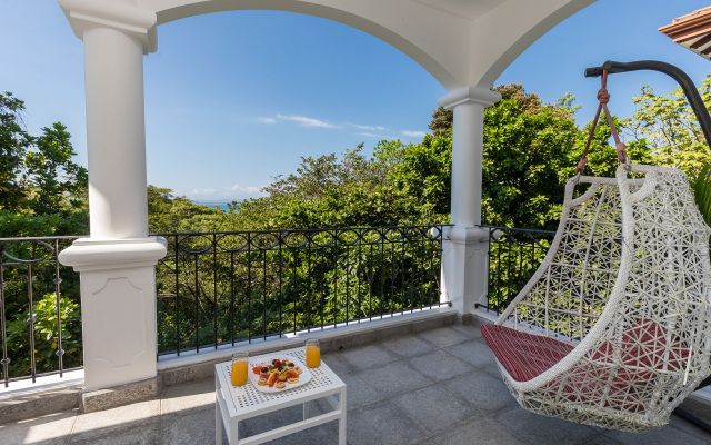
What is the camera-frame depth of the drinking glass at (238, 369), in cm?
151.5
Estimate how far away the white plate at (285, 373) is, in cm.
157.3
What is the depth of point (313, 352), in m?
1.687
